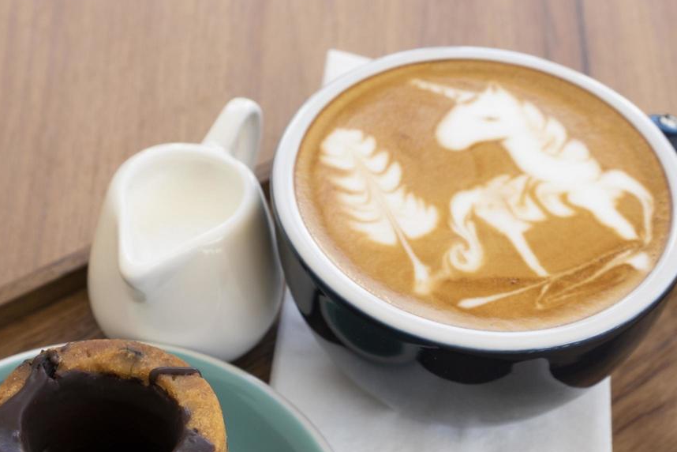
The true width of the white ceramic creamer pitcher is 51 mm.
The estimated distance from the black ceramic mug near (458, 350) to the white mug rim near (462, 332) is 5 mm.
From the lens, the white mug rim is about 406 mm away.
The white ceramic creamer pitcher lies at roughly 436 mm from the camera.
